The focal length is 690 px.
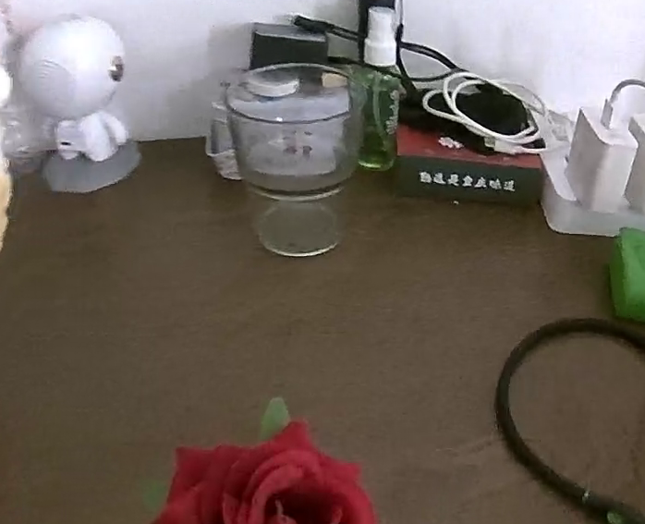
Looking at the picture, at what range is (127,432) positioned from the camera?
1.158 feet

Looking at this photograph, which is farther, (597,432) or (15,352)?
(15,352)

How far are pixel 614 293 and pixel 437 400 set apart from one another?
156 mm

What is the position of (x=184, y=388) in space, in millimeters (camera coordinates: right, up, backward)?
(-78, -70, -378)

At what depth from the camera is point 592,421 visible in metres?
0.36

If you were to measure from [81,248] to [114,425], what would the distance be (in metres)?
0.17

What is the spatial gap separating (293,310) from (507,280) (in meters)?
0.14

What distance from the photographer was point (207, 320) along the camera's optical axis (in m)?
0.42

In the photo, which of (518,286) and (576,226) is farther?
(576,226)

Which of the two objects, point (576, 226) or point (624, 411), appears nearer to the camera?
point (624, 411)

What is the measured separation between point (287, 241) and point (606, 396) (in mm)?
224

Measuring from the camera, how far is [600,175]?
0.44 metres

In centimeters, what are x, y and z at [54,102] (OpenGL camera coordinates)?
(-20.0, 12.9, -49.1)

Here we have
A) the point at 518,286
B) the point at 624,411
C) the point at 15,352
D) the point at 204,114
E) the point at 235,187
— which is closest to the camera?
the point at 624,411

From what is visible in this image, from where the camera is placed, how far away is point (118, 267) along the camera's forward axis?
459 millimetres

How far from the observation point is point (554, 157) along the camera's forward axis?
0.51m

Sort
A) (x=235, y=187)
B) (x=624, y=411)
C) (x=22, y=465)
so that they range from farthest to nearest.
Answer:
1. (x=235, y=187)
2. (x=624, y=411)
3. (x=22, y=465)

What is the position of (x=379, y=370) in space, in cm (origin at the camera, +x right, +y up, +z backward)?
(3.2, -6.1, -38.8)

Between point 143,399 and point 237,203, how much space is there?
191 millimetres

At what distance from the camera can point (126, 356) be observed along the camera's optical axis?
397mm

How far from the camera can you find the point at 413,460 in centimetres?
34.1

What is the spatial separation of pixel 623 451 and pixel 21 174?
51.2 centimetres

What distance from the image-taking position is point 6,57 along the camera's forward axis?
49.1 cm
